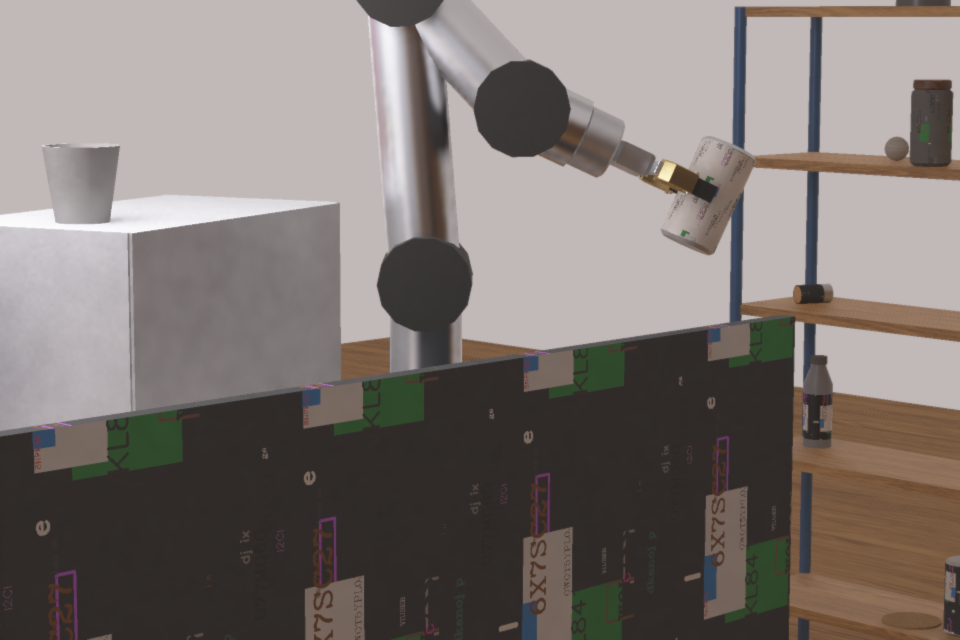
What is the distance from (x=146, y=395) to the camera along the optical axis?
2.32 meters

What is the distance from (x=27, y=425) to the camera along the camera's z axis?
7.769ft

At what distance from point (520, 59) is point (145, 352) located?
0.53 m

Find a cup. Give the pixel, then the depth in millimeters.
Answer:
(81, 181), 2360 millimeters

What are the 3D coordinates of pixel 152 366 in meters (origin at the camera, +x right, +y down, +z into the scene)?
(-0.339, 0.048, 2.330)

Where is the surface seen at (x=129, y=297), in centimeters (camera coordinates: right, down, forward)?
(-35.7, -2.3, 229.2)

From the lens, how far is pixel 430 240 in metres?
2.49

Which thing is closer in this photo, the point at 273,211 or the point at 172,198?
the point at 273,211

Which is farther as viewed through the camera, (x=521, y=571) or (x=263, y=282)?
(x=263, y=282)

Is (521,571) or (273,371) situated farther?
(273,371)

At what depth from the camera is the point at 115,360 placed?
7.570 feet

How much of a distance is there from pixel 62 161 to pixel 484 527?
23.67 inches

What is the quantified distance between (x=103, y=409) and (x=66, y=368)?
60 mm

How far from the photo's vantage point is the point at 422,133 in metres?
2.49

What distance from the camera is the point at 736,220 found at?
3835mm

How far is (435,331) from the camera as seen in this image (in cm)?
252.4

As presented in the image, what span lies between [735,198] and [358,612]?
28.73 inches

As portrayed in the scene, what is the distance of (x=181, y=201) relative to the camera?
2.67 meters
